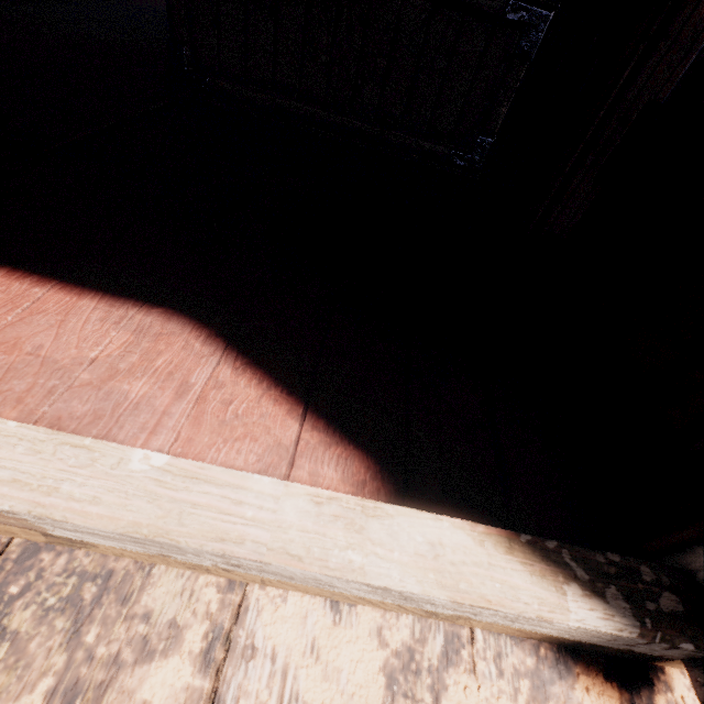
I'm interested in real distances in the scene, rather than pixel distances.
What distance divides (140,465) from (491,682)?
731mm

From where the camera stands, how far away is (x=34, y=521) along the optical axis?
1.76 feet

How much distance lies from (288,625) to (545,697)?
19.2 inches

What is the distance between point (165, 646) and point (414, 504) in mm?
490

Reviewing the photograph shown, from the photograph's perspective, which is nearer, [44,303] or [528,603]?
[528,603]

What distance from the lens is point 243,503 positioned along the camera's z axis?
0.57 metres

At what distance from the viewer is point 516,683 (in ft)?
2.13

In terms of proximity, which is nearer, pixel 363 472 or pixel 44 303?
pixel 363 472

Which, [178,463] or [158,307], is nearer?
[178,463]

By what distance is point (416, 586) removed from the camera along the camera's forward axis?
547 millimetres

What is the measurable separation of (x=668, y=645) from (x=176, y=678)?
0.80 meters

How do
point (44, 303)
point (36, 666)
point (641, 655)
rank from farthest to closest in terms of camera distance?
point (44, 303)
point (641, 655)
point (36, 666)

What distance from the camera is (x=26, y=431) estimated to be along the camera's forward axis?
1.87ft

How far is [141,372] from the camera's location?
0.80m

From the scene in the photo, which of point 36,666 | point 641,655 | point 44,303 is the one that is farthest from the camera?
point 44,303

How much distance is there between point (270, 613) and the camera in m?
0.64

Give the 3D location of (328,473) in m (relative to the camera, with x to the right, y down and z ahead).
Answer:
(-0.05, 0.25, 0.73)

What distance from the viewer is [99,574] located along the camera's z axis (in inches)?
24.5

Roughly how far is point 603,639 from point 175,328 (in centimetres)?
109

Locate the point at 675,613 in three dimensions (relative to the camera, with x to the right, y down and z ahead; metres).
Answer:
(0.55, 0.44, 0.60)

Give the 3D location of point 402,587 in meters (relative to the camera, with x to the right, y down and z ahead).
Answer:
(0.08, 0.37, 0.55)

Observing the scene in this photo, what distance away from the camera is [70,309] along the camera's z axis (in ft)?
2.88

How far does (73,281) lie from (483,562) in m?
1.17
